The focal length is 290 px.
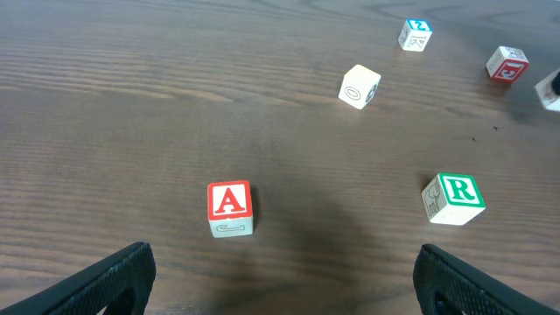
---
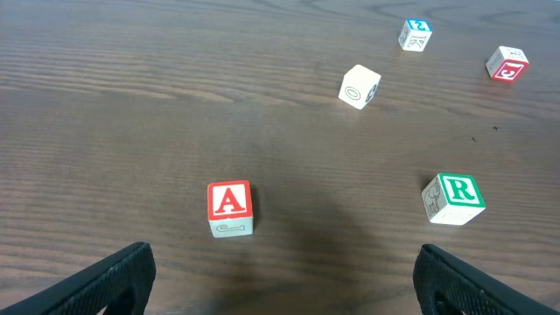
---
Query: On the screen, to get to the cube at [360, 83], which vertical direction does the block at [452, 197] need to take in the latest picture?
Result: up
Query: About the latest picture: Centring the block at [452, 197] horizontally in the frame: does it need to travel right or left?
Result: left
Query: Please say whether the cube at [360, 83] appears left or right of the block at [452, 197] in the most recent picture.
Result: left
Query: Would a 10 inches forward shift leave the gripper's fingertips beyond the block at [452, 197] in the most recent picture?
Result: yep
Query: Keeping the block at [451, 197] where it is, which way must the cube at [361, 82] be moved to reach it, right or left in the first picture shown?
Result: right
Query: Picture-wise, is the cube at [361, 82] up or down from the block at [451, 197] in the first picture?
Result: up
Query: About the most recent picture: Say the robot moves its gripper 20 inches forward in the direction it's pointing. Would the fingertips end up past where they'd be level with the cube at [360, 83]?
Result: yep
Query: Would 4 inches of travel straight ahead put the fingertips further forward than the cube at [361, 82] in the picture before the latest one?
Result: nope
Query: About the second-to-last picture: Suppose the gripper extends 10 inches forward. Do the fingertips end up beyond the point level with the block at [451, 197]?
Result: yep
